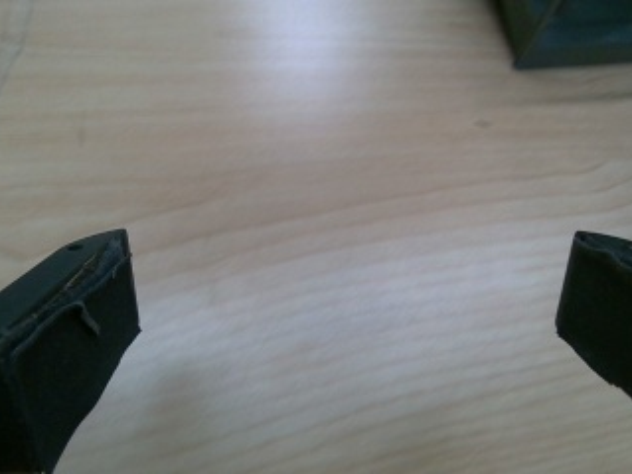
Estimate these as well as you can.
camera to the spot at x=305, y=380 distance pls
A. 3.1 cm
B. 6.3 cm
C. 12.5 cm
C.
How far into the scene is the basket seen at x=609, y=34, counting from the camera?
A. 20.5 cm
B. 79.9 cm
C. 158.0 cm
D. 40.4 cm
A.
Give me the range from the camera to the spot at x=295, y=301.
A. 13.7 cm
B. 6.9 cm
A.
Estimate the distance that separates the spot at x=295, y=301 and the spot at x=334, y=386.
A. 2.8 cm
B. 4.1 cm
A.
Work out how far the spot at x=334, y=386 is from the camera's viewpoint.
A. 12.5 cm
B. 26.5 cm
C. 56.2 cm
A.
